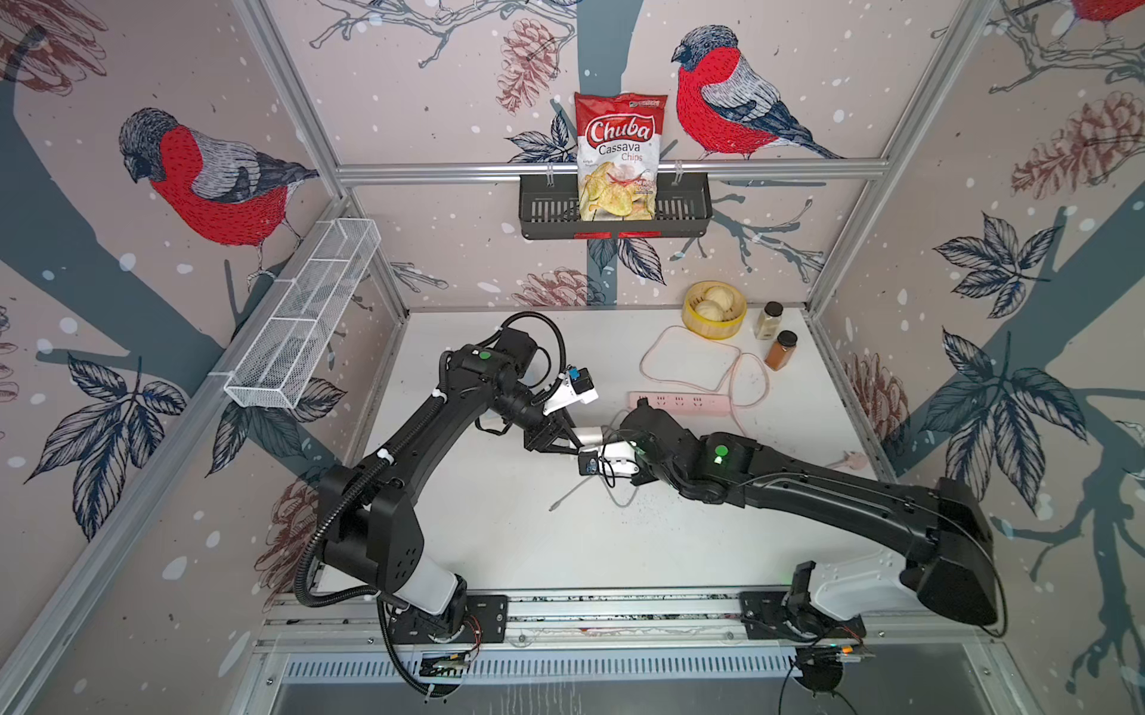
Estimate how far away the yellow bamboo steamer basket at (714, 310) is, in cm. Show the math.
Opposite edges: (681, 310), (746, 310)
True size ~ 17.9 cm
Apparent size = 746 - 681 = 65 px
Focal length ~ 430 px
Depth = focal length * true size / apparent size = 430 * 17.9 / 65 = 118.4 cm
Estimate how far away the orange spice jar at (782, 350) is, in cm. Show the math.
Opposite edges: (771, 369), (793, 330)
True size ~ 11.3 cm
Apparent size = sqrt((793 - 771)**2 + (369 - 330)**2) = 45 px
Depth = focal length * true size / apparent size = 430 * 11.3 / 45 = 108.0 cm
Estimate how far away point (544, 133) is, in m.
0.92
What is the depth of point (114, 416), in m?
0.53
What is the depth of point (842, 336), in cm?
115.1
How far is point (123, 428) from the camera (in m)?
0.54
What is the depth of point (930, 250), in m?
0.85
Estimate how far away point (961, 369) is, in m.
0.79
